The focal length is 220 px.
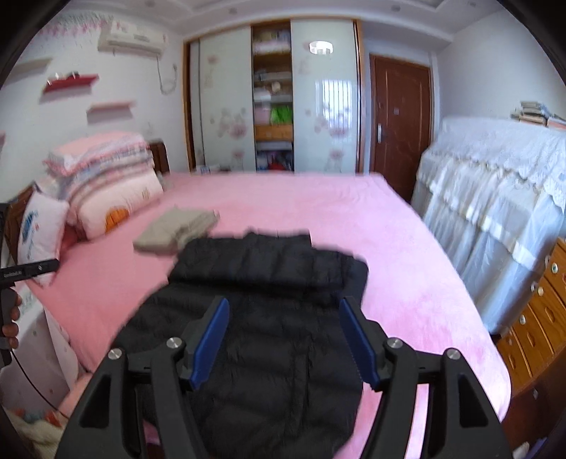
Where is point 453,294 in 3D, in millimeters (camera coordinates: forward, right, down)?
(421, 436, 137)

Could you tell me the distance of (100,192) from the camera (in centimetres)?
74.7

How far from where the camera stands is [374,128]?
90.95 inches

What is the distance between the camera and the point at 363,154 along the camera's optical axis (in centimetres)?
205.3

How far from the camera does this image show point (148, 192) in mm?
1052

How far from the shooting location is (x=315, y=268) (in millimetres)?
437

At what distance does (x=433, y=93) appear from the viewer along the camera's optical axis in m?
1.78

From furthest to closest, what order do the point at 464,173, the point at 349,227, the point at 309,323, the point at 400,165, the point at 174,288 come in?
the point at 400,165
the point at 464,173
the point at 349,227
the point at 174,288
the point at 309,323

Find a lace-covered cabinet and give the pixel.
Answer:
(495, 219)

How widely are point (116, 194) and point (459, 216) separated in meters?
1.88

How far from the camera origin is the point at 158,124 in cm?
172.2

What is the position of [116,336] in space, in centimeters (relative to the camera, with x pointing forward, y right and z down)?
(31.9, -35.0, 19.8)

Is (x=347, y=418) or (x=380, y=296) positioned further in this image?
(x=380, y=296)

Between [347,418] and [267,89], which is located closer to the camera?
[347,418]

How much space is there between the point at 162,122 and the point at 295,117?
142.0 cm

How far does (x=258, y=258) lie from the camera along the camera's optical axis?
1.502 feet

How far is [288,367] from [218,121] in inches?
99.29

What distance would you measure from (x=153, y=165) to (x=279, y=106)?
158.6 centimetres
